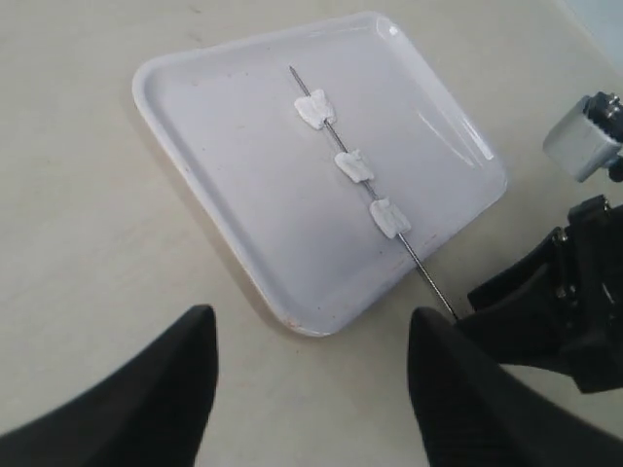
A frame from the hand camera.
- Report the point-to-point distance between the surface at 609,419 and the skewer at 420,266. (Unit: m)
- approximately 0.183 m
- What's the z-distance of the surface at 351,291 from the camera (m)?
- approximately 0.289 m
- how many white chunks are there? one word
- Three
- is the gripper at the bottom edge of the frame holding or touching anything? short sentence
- No, its fingers are open with nothing between them.
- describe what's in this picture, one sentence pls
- A white tray sits on a pale surface with a thin metal skewer through white pieces lying across it, a black robot gripper is at the skewer's end on the right, and two blurry dark gripper fingers show at the bottom edge.
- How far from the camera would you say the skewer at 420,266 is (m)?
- approximately 0.322 m
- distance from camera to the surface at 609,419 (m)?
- approximately 0.347 m
